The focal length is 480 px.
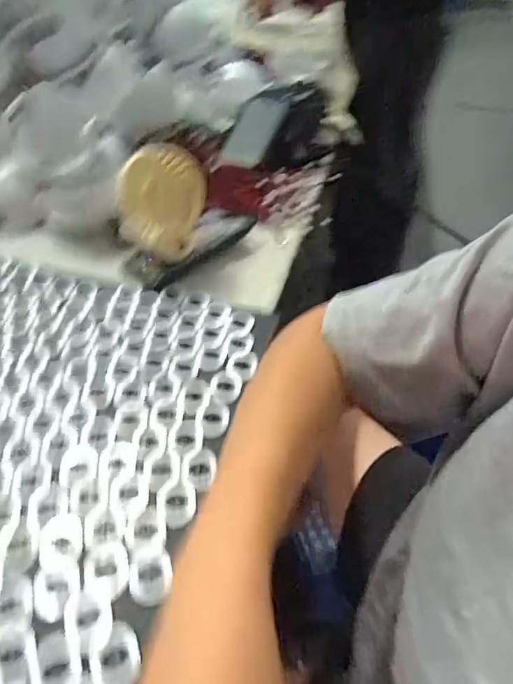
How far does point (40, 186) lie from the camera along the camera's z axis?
24.23 inches

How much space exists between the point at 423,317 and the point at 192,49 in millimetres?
968

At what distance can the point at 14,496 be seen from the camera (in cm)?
35.3

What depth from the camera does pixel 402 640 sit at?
12.86 inches

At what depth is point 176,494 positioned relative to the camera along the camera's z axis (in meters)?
0.36

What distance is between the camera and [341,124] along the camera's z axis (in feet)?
3.04

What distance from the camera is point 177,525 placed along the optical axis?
34.3 centimetres

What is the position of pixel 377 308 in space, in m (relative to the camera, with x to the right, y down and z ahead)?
(0.082, -0.023, 0.325)

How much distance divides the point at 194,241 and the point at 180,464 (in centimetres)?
27.7

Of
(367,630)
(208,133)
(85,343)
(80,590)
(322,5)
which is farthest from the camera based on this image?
(322,5)

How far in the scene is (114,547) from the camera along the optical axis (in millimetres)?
328

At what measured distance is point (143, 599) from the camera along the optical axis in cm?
30.7

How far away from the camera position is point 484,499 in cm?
26.1

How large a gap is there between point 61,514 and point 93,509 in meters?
0.02

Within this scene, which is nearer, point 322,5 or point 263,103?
point 263,103

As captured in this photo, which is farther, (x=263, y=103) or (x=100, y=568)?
(x=263, y=103)

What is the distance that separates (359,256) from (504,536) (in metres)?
1.27

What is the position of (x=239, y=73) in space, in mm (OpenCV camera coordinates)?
(-35, -542, 971)

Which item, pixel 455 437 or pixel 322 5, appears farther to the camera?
pixel 322 5

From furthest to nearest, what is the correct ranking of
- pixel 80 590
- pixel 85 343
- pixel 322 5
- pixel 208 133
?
pixel 322 5, pixel 208 133, pixel 85 343, pixel 80 590

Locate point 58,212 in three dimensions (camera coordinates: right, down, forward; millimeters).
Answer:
(-242, -158, 587)

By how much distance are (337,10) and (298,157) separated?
812mm

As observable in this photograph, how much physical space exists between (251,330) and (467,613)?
30.3 centimetres
